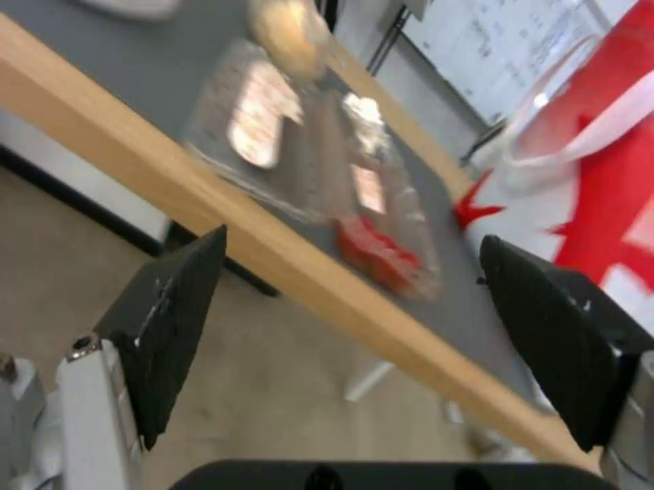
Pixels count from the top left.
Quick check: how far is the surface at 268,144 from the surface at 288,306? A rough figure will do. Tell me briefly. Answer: Straight line: 1.21 m.
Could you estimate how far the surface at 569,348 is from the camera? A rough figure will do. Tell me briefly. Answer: About 0.09 m from the camera.
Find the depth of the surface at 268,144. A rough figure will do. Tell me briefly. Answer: Estimated at 0.27 m.
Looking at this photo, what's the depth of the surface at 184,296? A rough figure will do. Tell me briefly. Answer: 0.10 m from the camera.
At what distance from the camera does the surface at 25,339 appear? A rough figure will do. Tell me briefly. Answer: The camera is 0.84 m from the surface at 25,339.
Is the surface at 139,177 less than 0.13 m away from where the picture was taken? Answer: nope
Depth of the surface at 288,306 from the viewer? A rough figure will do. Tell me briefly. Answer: Close to 1.45 m.
